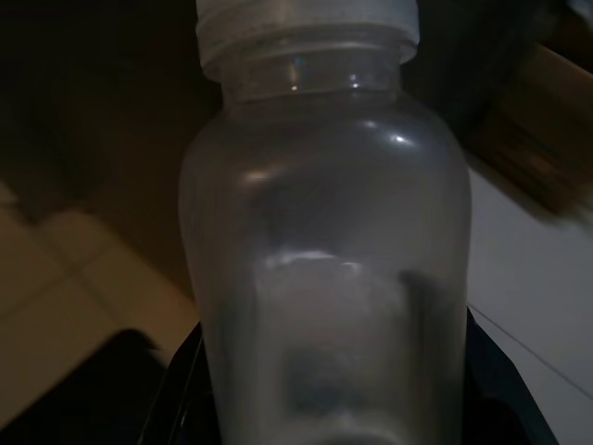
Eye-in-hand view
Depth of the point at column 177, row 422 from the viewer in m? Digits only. 0.061
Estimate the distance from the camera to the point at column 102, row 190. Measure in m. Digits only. 0.654
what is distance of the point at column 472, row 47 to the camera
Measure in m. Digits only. 0.804
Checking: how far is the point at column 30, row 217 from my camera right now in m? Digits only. 0.830
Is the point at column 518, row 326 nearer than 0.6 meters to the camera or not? No.
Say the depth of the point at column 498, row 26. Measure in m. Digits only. 0.804
